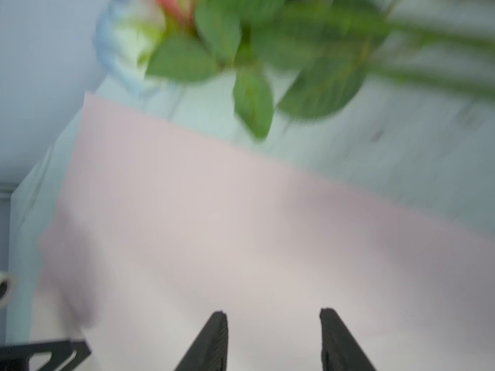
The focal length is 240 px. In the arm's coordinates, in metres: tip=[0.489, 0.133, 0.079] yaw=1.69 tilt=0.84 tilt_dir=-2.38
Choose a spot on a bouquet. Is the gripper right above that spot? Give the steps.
Bouquet: at (185, 33)
Going straight down, the gripper lands at: (317, 294)
Gap right in the picture ≈ -0.075 m
Gap up in the picture ≈ 0.165 m
Picture right, in the arm's axes = (cos(yaw), sin(yaw)) = (cos(1.69), sin(1.69)) = (-0.119, 0.993)
Picture up, in the arm's axes = (-sin(yaw), cos(yaw)) = (-0.993, -0.119)
Move = gap right × picture right + gap up × picture up = -0.075 × (-0.119, 0.993) + 0.165 × (-0.993, -0.119) = (-0.155, -0.094) m
New position = tip + move = (0.489, 0.133) + (-0.155, -0.094) = (0.334, 0.039) m
Length of the move = √((-0.155)² + (-0.094)²) = 0.181 m
Lined up (within 0.02 m)? 0.181 ≥ 0.02, so no
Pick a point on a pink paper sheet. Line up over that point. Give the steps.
Pink paper sheet: at (189, 228)
Going straight down, the gripper lands at: (317, 294)
Gap right in the picture ≈ -0.111 m
Gap up in the picture ≈ 0.037 m
Picture right, in the arm's axes = (cos(yaw), sin(yaw)) = (cos(1.69), sin(1.69)) = (-0.119, 0.993)
Picture up, in the arm's axes = (-sin(yaw), cos(yaw)) = (-0.993, -0.119)
Move = gap right × picture right + gap up × picture up = -0.111 × (-0.119, 0.993) + 0.037 × (-0.993, -0.119) = (-0.024, -0.115) m
New position = tip + move = (0.489, 0.133) + (-0.024, -0.115) = (0.465, 0.018) m
Length of the move = √((-0.024)² + (-0.115)²) = 0.117 m
Lined up before moving (within 0.02 m)? 0.117 ≥ 0.02, so no
